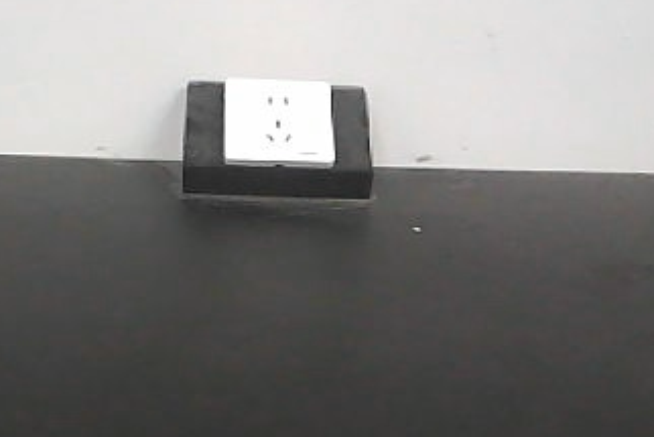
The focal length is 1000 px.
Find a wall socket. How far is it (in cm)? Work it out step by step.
Position in the image: (277, 120)
Edges: (224, 121), (332, 121)
Span in the image = 332 - 224 = 108 px
Actual span: about 8.6 cm
Distance = focal length * actual span / span in the image = 1000 * 8.6 / 108 = 79.6 cm
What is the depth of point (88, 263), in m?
0.653
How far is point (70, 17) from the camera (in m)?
0.810
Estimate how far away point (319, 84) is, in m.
0.823
